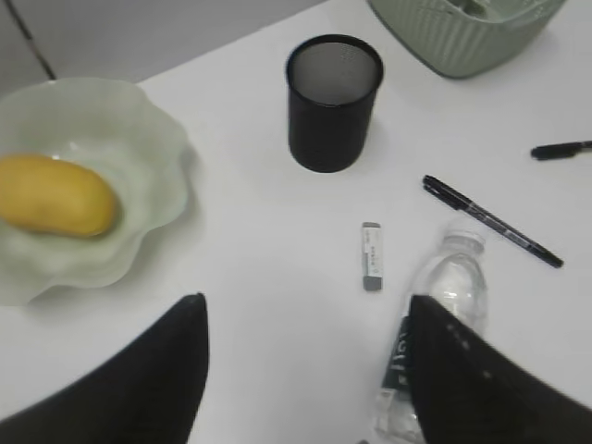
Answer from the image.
Q: Lateral shift needed to align the end effector with the bottle? (in centimetres) Reply in plain English.
A: 11 cm to the right to line up with the bottle.
Q: to reach the mango do the jaws go right?
A: no
Q: Left or right of the claw is the pen at [438, 189]? Reply in plain English.
A: Confirmed: right.
